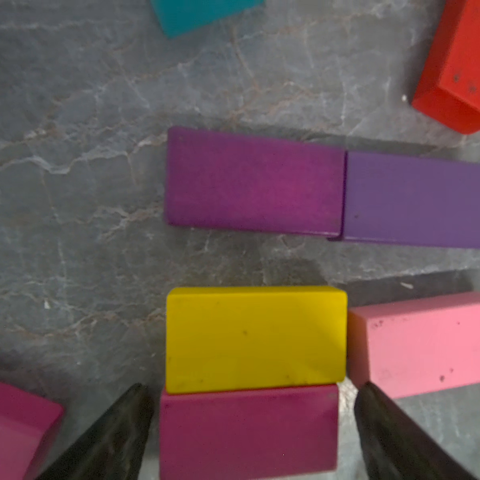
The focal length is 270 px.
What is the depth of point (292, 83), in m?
0.103
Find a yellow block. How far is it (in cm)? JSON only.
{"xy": [256, 338], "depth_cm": 8.8}
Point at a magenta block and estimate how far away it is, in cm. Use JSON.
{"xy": [248, 432], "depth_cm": 8.8}
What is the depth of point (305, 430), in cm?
9.1
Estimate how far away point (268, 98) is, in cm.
10.2
